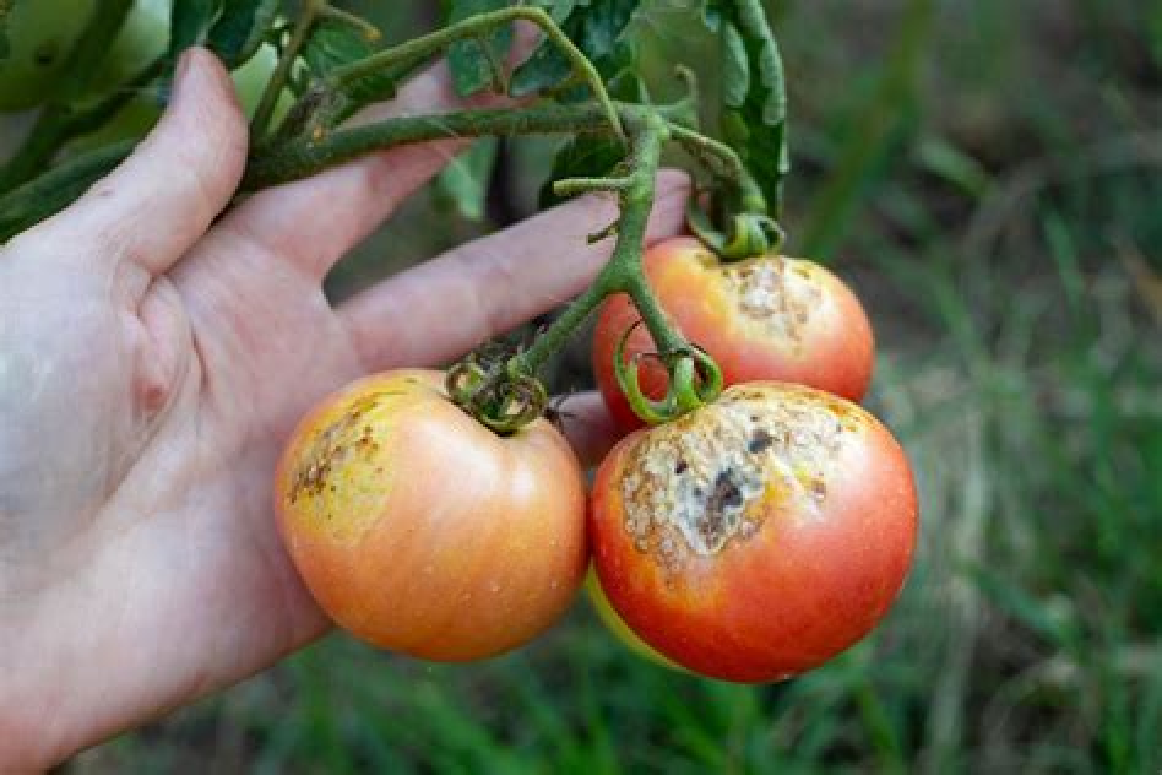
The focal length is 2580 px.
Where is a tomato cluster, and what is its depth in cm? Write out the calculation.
Pixel: (658, 513)
Endpoints: (285, 538), (903, 454)
Apparent size = √((903 - 285)² + (538 - 454)²) = 624 px
True size ≈ 13.4 cm
Depth = focal length × true size / apparent size = 2580 × 13.4 / 624 = 55.4 cm
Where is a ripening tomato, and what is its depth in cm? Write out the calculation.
Pixel: (756, 530)
Endpoints: (596, 570), (915, 491)
Apparent size = √((915 - 596)² + (570 - 491)²) = 329 px
True size ≈ 7.0 cm
Depth = focal length × true size / apparent size = 2580 × 7.0 / 329 = 54.9 cm
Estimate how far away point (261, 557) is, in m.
0.65
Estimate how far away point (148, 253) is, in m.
0.62
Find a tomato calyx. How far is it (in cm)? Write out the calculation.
Pixel: (680, 381)
Endpoints: (614, 371), (721, 386)
Apparent size = √((721 - 614)² + (386 - 371)²) = 108 px
True size ≈ 2.4 cm
Depth = focal length × true size / apparent size = 2580 × 2.4 / 108 = 57.3 cm
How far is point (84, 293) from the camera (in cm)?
59.7
